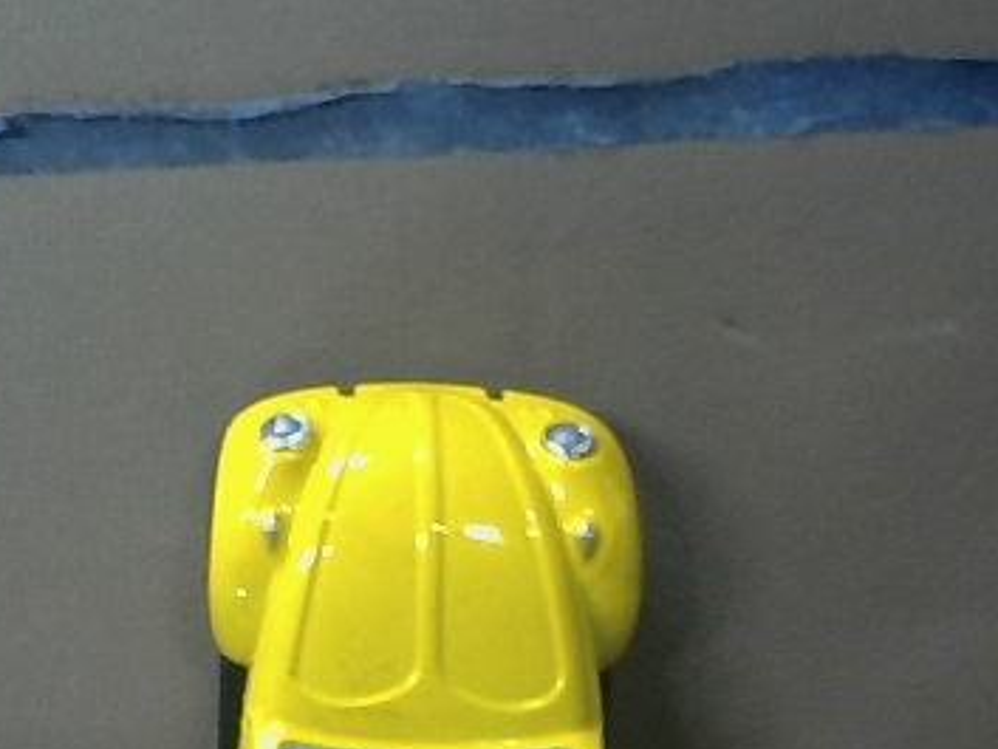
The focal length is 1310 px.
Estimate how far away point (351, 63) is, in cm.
16.2
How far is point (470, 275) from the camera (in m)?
0.161
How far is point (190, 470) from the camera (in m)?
0.163
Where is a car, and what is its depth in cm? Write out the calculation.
Location: (425, 546)
Endpoints: (216, 641), (629, 641)
Span in the image = 629 - 216 = 413 px
Actual span ≈ 4.2 cm
Depth = focal length × actual span / span in the image = 1310 × 4.2 / 413 = 13.3 cm
